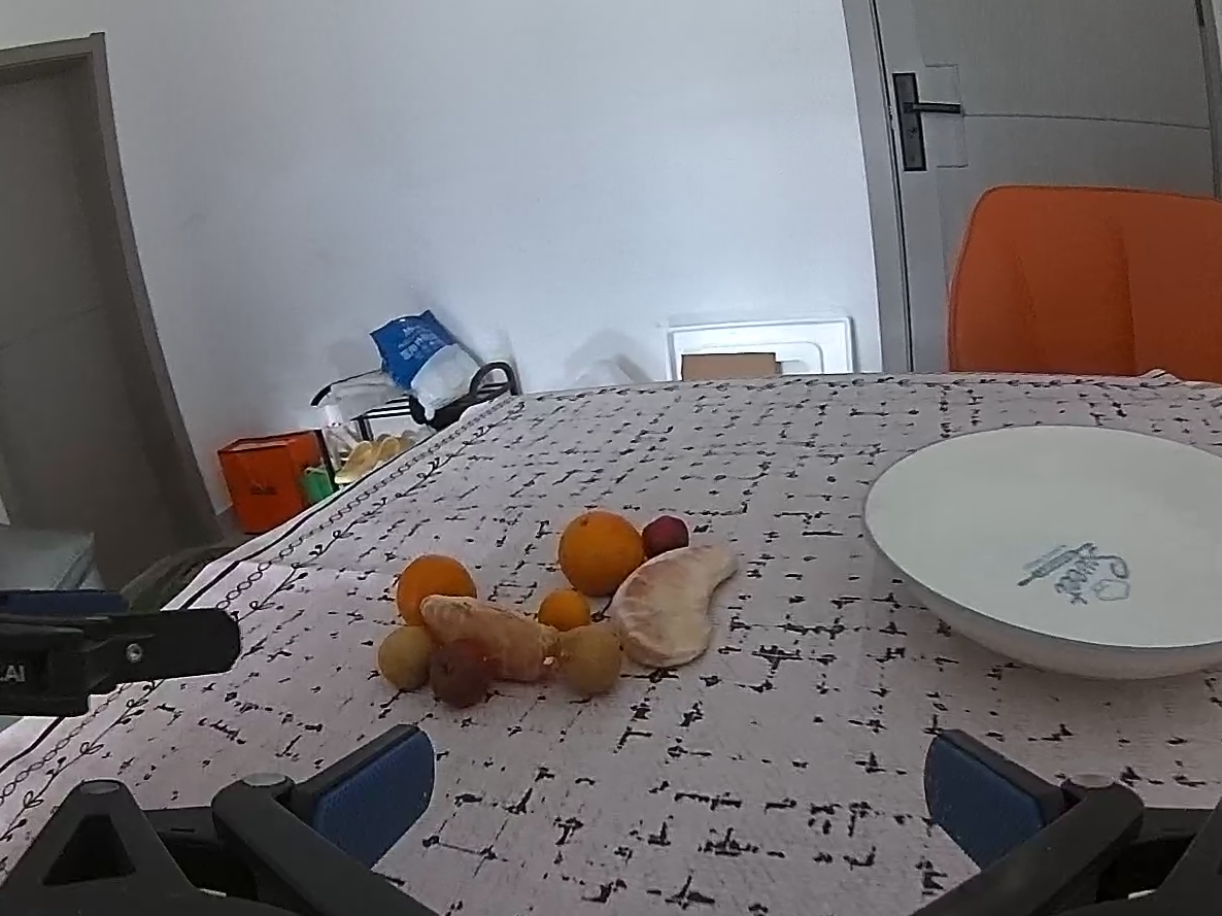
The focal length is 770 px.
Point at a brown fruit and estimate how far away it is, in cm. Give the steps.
Location: (461, 676)
Edges: (450, 643), (468, 707)
Span in pixels = √((468 - 450)² + (707 - 643)²) = 66 px
Real span ≈ 2.7 cm
Depth = focal length × real span / span in pixels = 770 × 2.7 / 66 = 31.5 cm
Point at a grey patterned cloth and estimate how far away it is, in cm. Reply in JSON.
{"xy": [742, 796], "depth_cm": 23.6}
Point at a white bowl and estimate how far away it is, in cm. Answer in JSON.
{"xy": [1074, 550], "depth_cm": 32.6}
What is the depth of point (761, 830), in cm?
22.2
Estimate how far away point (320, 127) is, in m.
1.850
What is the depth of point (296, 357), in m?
2.265
